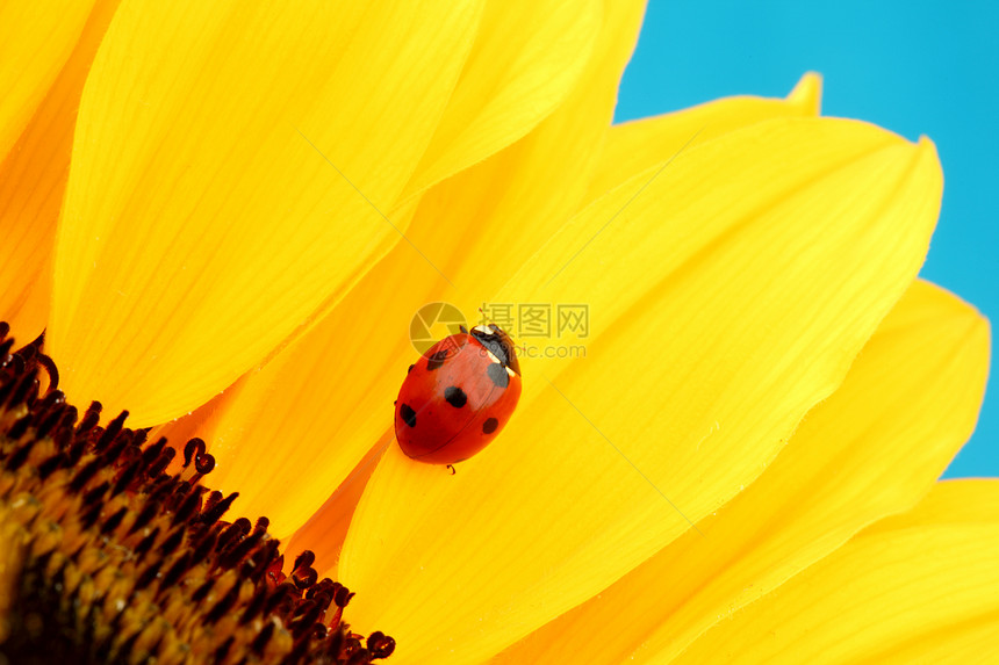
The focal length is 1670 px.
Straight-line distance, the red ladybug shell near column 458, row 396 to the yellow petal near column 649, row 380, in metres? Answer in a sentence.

The red ladybug shell near column 458, row 396 and the yellow petal near column 649, row 380 sit about 0.011 metres from each other.

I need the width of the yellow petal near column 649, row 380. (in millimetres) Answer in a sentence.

To fit around the yellow petal near column 649, row 380, the fingers should spread 14 millimetres.

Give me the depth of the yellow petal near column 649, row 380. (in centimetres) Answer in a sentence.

Looking through the camera, the yellow petal near column 649, row 380 is about 7.6 centimetres away.

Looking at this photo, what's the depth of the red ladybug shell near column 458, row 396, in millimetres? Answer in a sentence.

Looking through the camera, the red ladybug shell near column 458, row 396 is about 82 millimetres away.

